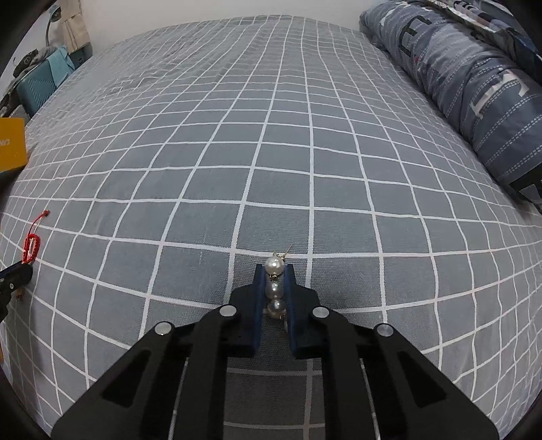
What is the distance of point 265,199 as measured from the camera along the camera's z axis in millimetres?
153

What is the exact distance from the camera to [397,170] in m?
0.18

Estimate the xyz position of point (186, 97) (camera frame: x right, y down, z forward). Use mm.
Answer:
(-137, -186, 254)

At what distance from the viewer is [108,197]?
0.476 ft

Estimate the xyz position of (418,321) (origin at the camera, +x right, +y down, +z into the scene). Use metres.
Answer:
(0.097, 0.069, 0.106)

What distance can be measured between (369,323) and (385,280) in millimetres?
31

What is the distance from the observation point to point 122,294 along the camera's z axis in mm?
104

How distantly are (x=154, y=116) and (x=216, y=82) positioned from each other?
0.14m

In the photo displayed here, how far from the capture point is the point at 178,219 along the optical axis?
13.8 centimetres

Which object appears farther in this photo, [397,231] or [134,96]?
[134,96]

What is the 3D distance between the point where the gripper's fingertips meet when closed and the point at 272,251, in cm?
1.7

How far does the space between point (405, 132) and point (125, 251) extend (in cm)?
34.7

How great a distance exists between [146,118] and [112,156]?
8.1cm

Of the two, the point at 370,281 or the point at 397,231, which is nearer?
the point at 370,281

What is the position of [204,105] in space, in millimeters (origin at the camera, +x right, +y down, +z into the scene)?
(-97, -156, 239)

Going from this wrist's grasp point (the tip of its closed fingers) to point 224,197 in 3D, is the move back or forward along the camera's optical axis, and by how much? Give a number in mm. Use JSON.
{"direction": "forward", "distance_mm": 22}

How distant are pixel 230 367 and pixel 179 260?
0.239 feet

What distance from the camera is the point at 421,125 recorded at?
0.872ft

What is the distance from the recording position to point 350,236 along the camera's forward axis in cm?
13.9

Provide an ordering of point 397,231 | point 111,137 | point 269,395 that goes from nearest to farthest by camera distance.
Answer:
1. point 269,395
2. point 397,231
3. point 111,137

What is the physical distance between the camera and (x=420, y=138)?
234 millimetres

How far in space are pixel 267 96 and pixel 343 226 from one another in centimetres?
22.4

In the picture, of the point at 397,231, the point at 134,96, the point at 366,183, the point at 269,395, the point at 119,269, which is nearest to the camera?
the point at 269,395

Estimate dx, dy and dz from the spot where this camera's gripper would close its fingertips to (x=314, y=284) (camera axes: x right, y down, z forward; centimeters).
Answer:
(2.2, 0.2, -0.9)

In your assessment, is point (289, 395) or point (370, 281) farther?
point (370, 281)

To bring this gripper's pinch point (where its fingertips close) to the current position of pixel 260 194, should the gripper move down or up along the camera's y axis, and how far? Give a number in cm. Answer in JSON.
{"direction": "up", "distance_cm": 5.6}

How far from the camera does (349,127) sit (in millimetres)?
223
